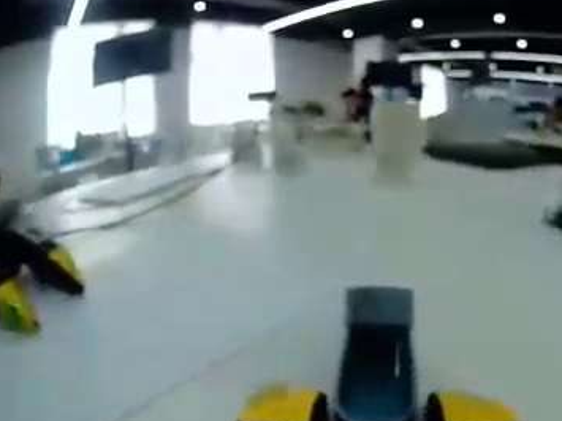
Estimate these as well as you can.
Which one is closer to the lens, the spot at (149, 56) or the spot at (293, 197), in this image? The spot at (293, 197).
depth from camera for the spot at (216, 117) 4.88 m.
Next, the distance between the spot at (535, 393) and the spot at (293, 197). 0.39 m.
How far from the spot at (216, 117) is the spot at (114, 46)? 2.92 m.
